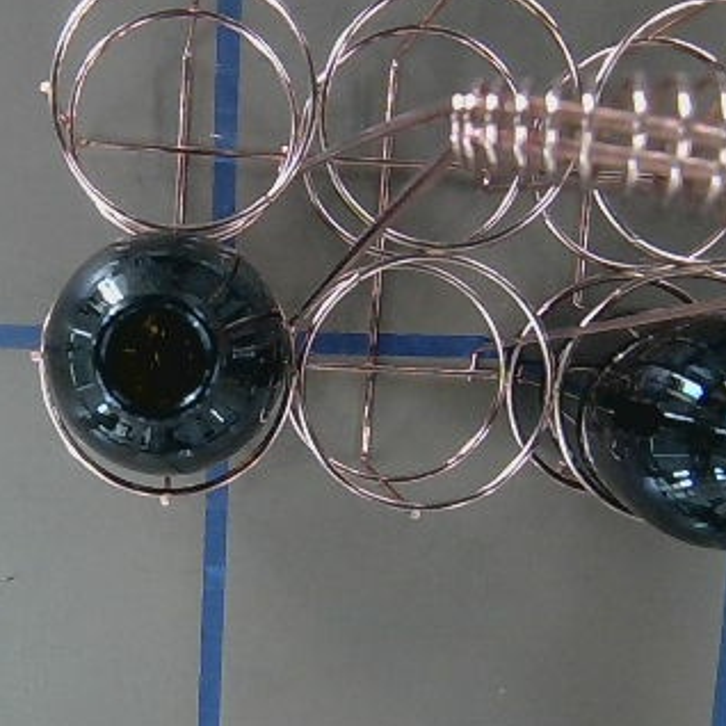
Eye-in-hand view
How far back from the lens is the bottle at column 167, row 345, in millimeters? 211 mm
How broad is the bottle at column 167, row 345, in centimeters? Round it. 7 cm
